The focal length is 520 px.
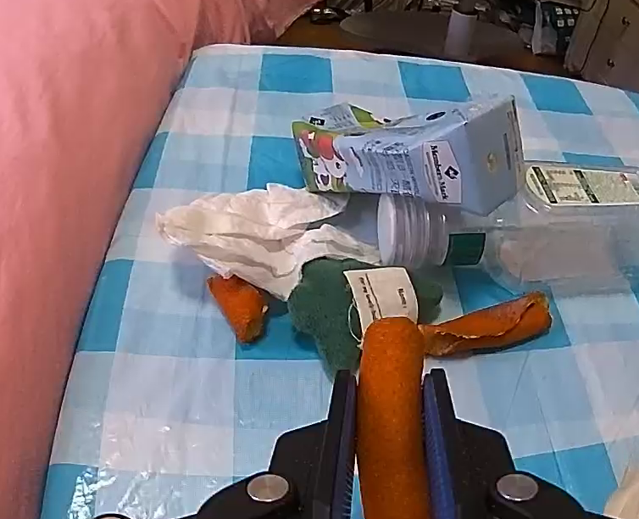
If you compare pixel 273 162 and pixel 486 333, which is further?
pixel 273 162

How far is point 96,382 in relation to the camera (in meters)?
0.217

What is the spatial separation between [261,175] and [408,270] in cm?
11.6

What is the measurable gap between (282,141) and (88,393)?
7.90 inches

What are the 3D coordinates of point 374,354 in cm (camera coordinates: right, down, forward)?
(1.3, 2.3, 12.3)

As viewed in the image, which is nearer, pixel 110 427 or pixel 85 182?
pixel 110 427

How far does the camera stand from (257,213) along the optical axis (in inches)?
10.79

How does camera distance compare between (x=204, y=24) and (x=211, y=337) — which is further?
(x=204, y=24)

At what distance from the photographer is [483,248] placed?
24.5 cm

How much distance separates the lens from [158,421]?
209 mm

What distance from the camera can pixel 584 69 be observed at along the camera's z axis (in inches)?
49.24

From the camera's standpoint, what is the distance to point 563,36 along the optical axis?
132.9cm

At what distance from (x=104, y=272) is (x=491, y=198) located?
0.193 m

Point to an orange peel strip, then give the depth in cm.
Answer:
(396, 468), 10.3 cm

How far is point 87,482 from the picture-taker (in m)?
0.186

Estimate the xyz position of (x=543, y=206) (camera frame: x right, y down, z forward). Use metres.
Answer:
(0.107, -0.026, 0.235)

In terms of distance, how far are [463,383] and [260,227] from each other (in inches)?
4.95

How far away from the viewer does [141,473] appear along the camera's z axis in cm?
19.2

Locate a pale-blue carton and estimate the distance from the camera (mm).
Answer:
(430,159), 214 mm

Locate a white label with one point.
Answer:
(362, 307)
